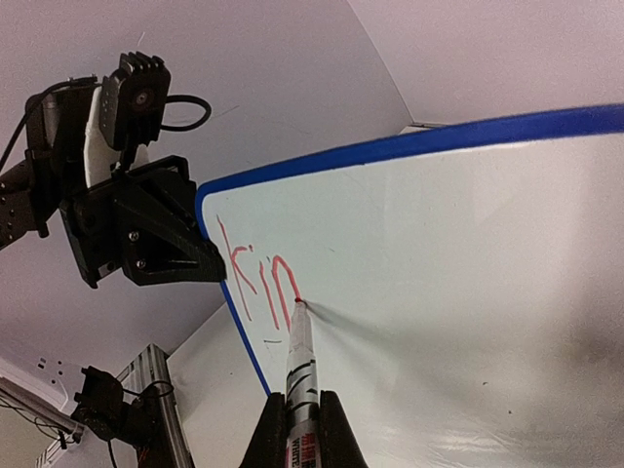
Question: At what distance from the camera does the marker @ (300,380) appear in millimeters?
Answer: 96

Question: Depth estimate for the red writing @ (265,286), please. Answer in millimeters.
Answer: 154

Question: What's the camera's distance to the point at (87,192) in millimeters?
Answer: 181

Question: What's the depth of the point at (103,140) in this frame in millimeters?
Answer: 177

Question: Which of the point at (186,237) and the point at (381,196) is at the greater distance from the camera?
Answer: point at (186,237)

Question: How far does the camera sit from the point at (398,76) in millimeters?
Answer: 656

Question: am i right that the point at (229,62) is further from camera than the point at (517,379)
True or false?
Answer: True.

